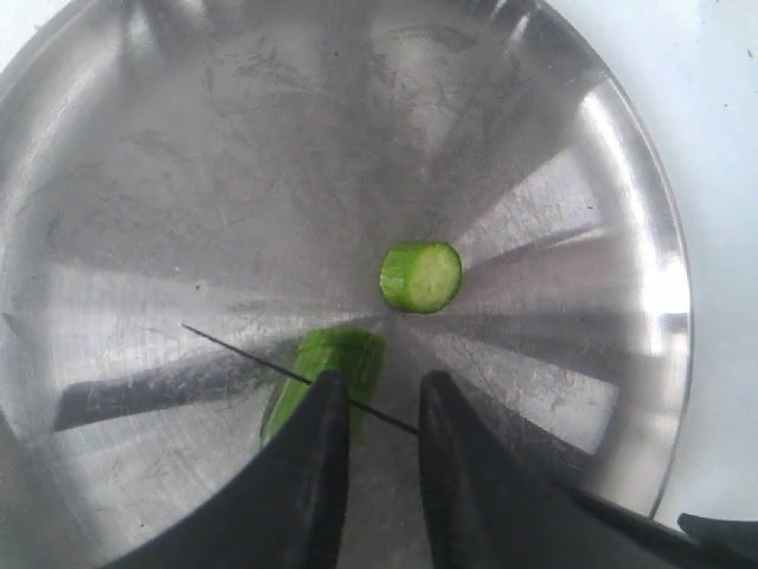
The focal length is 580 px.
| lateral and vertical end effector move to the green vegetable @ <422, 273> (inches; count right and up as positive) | [0.5, 0.2] |
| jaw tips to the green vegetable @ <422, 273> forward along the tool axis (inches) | 2.4 |
